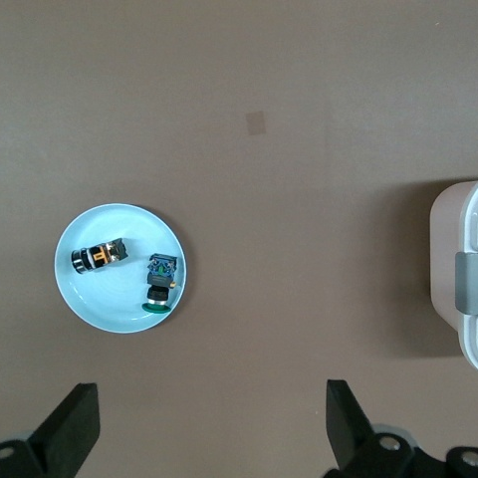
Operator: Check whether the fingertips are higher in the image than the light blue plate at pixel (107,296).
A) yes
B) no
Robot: B
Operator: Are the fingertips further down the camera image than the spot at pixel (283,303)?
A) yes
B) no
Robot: A
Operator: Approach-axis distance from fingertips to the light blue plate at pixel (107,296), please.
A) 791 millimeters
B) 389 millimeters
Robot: B
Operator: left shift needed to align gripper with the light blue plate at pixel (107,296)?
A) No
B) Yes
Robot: B
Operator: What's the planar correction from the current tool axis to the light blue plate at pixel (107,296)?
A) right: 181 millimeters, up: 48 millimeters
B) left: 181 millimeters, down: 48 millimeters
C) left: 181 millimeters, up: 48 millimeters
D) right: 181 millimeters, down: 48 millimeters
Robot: B
